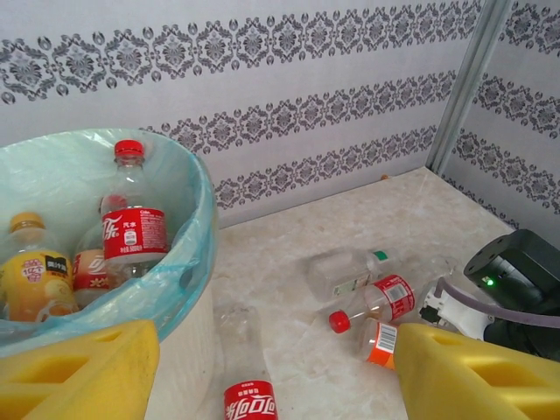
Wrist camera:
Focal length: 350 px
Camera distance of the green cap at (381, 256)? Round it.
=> ~59 cm
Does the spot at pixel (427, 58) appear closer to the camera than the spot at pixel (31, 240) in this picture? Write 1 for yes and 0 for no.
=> 0
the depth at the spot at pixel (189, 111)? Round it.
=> ~53 cm
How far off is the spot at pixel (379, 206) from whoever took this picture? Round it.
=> ~76 cm
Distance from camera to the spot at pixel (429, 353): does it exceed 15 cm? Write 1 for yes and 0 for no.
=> 0
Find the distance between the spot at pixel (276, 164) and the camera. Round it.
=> ~68 cm
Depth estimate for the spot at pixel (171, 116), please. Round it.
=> ~53 cm
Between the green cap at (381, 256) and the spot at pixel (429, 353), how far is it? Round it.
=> ~54 cm
